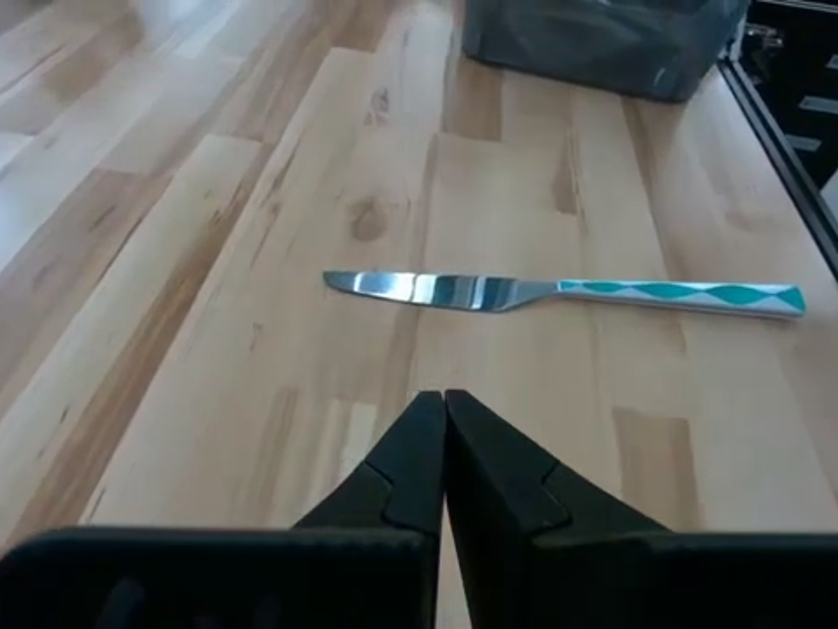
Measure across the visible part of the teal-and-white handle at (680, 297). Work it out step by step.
Actual size ~ 11.8 cm
Edges: (560, 294), (803, 301)
Size in the image = sqrt((803 - 560)**2 + (301 - 294)**2) = 243 px
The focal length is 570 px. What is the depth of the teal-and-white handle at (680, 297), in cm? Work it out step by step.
Distance = focal length * actual size / size in the image = 570 * 11.8 / 243 = 27.7 cm
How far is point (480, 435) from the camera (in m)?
0.083
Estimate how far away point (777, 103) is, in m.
0.589
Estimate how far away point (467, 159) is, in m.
0.342
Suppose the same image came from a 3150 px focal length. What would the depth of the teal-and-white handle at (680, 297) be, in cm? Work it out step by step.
Distance = focal length * actual size / size in the image = 3150 * 11.8 / 243 = 153.0 cm
